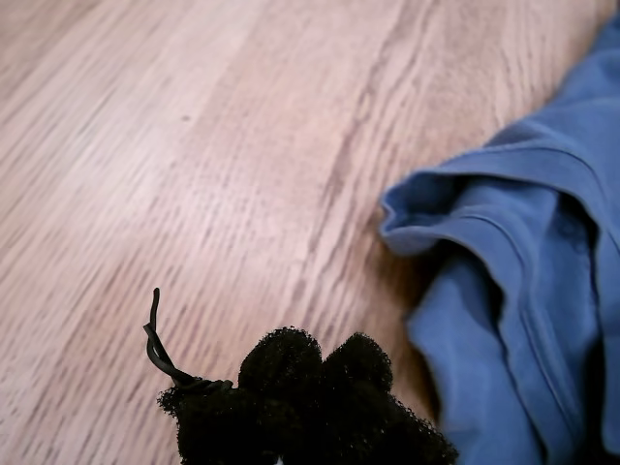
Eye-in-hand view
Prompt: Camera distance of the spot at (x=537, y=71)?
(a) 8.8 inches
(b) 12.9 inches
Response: a

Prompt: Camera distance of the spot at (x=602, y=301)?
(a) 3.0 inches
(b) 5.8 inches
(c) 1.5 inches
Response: b

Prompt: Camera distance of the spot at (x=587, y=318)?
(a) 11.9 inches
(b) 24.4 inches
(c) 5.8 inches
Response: c

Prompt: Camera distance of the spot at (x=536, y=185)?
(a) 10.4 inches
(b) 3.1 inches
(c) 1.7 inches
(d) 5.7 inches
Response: d

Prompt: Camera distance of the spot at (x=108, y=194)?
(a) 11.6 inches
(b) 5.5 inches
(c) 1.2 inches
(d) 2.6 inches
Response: b

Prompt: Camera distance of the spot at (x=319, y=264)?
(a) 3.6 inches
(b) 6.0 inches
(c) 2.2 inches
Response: b

